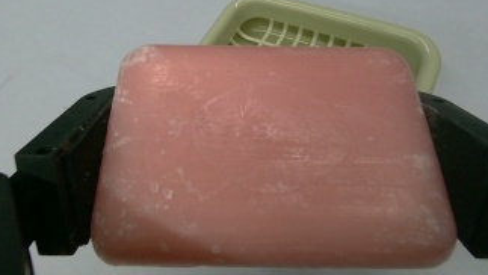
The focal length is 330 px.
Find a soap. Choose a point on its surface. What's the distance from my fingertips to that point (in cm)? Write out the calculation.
Where the fingertips would meet: at (258, 112), depth ≈ 11.2 cm
Soap: at (271, 165), depth ≈ 6.7 cm
Forward = object depth - fingertip depth = 6.7 - 11.2 = -4.5 cm
Right of the fingertips ≈ -0.1 cm
Down from the fingertips ≈ 0.8 cm
Straight-line distance = sqrt(forward^2 + right^2 + down^2) = sqrt((-4.5)^2 + (-0.1)^2 + 0.8^2) = 4.6 cm
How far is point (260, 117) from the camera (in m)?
0.072
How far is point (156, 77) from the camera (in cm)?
7.8
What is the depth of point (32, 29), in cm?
28.6
